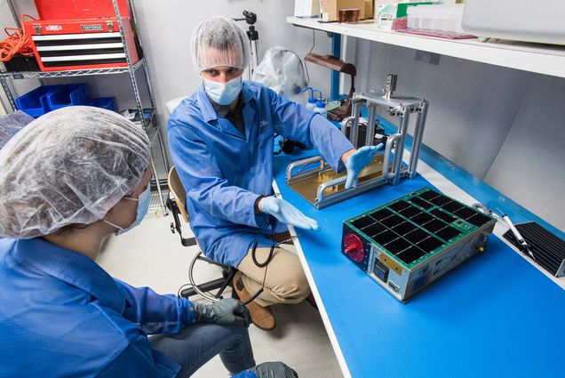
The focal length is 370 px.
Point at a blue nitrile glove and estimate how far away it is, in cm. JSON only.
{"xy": [287, 213], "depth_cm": 100.7}
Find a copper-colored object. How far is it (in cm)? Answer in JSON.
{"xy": [330, 174], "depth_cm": 127.5}
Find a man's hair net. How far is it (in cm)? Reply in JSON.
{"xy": [219, 44], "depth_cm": 117.3}
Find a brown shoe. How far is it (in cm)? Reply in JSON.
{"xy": [253, 308], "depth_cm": 146.6}
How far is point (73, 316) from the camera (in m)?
0.678
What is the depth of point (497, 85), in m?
1.123
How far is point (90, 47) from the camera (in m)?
1.715
